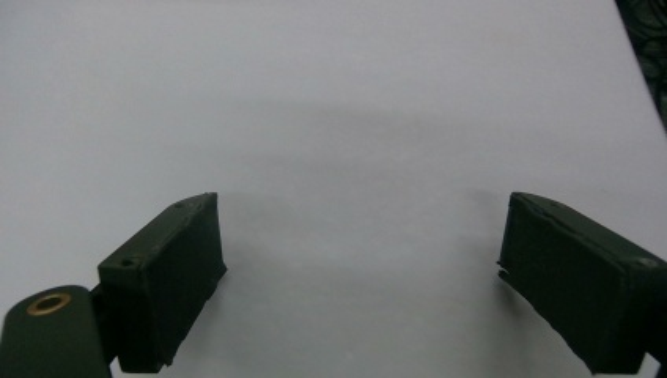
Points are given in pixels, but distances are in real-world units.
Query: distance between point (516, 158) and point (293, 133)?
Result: As the crow flies, point (516, 158) to point (293, 133) is 0.103 m.
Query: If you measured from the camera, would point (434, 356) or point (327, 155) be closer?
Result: In the comparison between point (434, 356) and point (327, 155), the closer to the camera is point (434, 356).
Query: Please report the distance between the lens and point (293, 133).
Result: The range from the camera to point (293, 133) is 0.158 m.
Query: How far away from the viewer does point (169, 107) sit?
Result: Measured from the camera, point (169, 107) is 0.160 m away.
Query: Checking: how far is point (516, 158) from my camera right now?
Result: The picture puts point (516, 158) at a depth of 0.156 m.
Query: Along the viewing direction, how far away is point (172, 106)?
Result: Along the camera's viewing axis, point (172, 106) is 0.161 m out.
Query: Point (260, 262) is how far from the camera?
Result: From where the picture was taken, point (260, 262) is about 0.136 m away.
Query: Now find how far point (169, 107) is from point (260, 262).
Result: Measured in 3D, the distance from point (260, 262) to point (169, 107) is 0.086 m.
